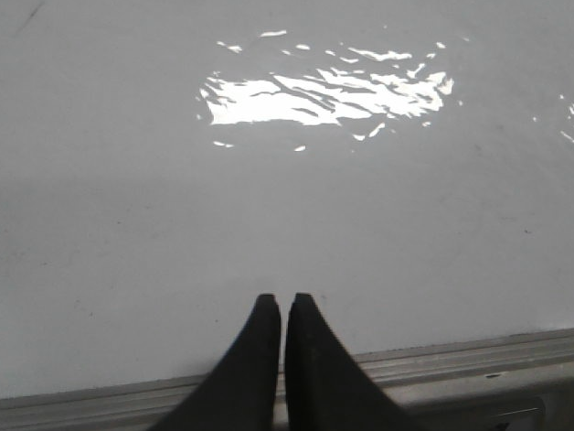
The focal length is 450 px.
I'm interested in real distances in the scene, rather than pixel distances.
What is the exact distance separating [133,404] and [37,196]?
3.09 inches

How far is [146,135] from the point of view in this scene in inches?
6.63

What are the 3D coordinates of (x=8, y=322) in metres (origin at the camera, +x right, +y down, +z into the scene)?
(-0.092, 0.035, 0.152)

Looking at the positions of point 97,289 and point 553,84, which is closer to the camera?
point 97,289

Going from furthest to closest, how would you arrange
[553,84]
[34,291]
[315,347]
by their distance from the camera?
1. [553,84]
2. [34,291]
3. [315,347]

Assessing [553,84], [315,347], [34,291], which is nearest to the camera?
[315,347]

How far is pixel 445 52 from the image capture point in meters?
0.195

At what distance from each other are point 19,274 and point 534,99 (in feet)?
0.709

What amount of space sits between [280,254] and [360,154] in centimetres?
5.2

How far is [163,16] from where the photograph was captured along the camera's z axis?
17.6 cm

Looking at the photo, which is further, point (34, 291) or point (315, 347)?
point (34, 291)

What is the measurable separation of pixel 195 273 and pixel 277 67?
3.45 inches

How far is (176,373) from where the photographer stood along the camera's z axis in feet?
0.515

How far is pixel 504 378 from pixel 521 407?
1.8cm

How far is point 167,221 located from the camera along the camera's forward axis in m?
0.165

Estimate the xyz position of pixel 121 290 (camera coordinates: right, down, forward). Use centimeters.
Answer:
(-5.8, 2.6, 15.9)

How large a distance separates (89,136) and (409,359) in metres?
0.144

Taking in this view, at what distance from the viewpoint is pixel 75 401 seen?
0.497 ft

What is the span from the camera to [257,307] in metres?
0.102

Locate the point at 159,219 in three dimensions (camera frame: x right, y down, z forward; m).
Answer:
(-0.047, 0.001, 0.165)

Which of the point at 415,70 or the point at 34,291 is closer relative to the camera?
the point at 34,291

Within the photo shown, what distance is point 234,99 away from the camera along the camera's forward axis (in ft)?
0.581

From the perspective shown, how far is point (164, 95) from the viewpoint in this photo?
0.172 meters
